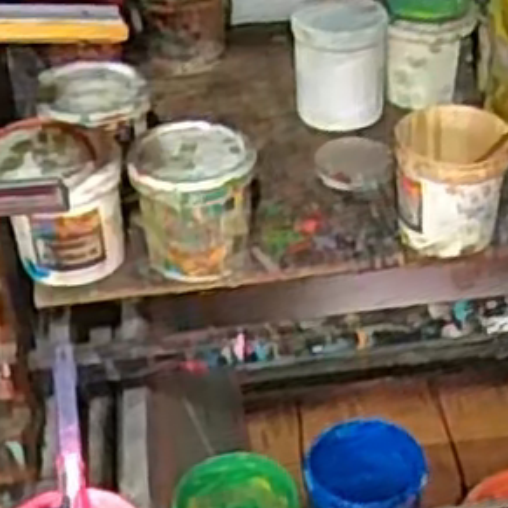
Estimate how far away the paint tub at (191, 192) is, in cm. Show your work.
Endpoints: (191, 120), (191, 284)
Physical span ~ 17.3 cm
Span in the image = 284 - 120 = 164 px
Focal length ~ 1140 px
Depth = focal length * physical span / span in the image = 1140 * 17.3 / 164 = 120.3 cm
